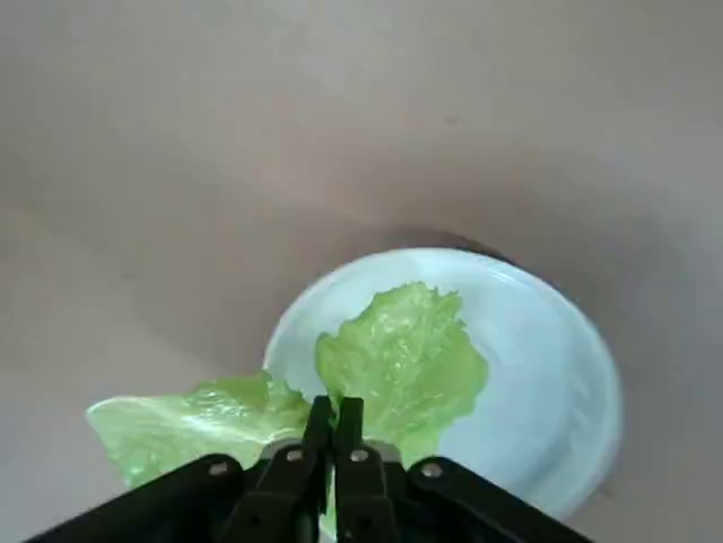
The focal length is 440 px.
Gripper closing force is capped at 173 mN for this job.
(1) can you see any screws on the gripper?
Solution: Yes, several
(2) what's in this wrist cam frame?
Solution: A black gripper is at crinkly green lettuce leaves, partly over a round pale dish on a plain beige-grey surface.
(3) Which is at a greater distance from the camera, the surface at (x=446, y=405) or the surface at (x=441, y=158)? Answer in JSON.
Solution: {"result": "surface at (x=441, y=158)"}
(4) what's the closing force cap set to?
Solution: 173 mN
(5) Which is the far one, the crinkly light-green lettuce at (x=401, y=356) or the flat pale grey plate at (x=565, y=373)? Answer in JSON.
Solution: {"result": "flat pale grey plate"}
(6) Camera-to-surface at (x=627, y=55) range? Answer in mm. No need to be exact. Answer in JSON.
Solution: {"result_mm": 182}
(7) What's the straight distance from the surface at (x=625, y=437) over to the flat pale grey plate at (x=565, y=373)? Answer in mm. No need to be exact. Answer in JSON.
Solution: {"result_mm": 67}
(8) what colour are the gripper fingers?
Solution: Black
